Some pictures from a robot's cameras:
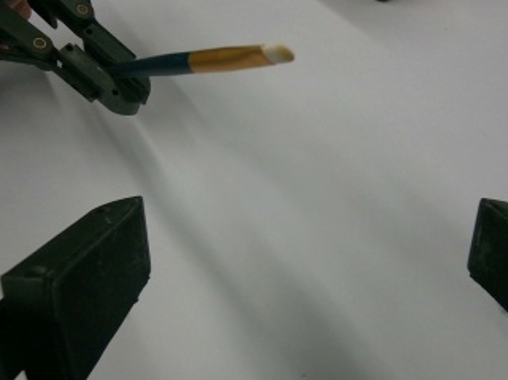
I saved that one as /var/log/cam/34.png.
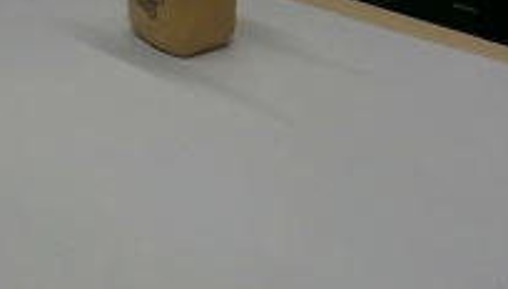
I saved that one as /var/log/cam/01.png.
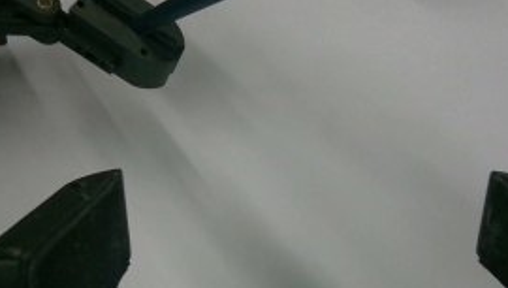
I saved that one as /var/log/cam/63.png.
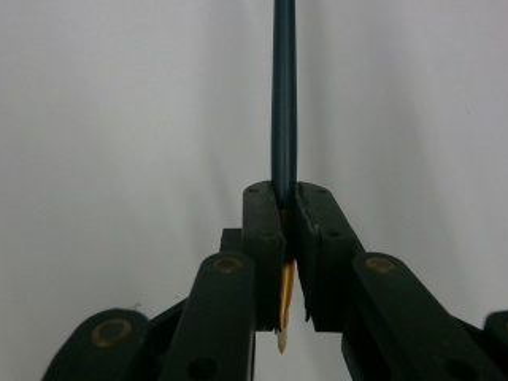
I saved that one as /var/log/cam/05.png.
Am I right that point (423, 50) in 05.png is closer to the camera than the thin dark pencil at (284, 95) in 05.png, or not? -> No
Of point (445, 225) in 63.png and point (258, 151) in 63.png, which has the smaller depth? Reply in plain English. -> Point (445, 225) in 63.png is in front.
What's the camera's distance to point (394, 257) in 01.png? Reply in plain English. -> I'd say 9.5in.
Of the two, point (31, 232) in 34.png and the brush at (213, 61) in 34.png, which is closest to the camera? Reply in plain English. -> Looks like the brush at (213, 61) in 34.png.
